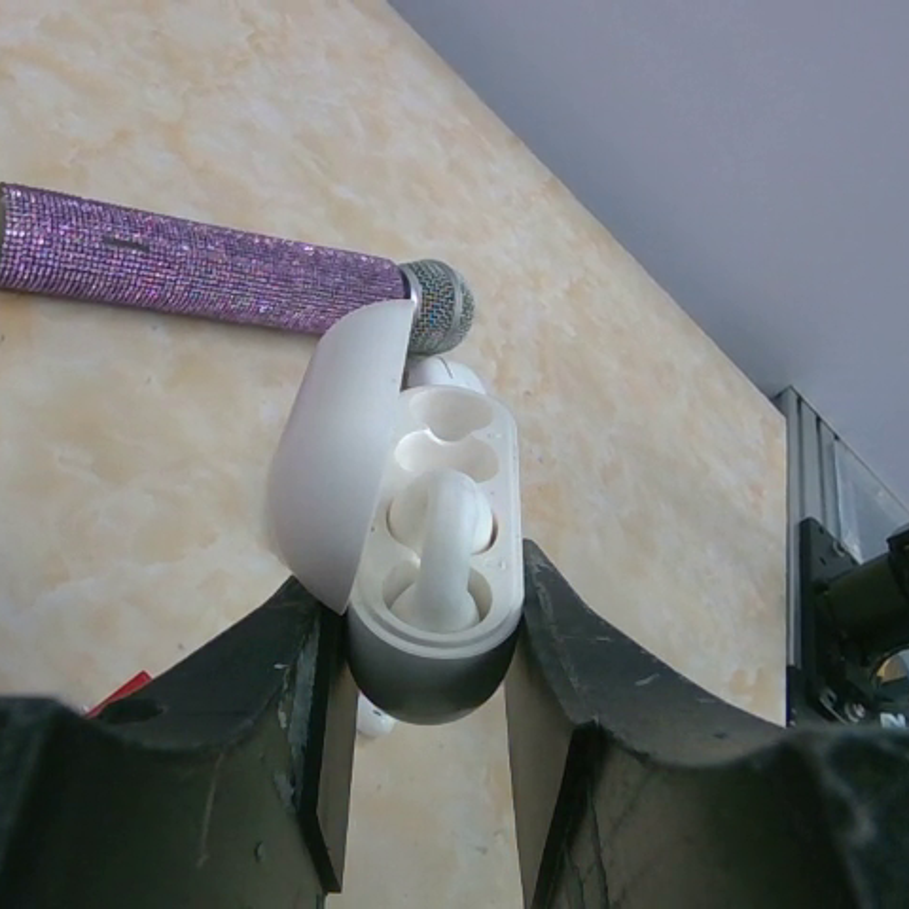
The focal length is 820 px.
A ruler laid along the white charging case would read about 60 mm.
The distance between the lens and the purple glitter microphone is 299 mm.
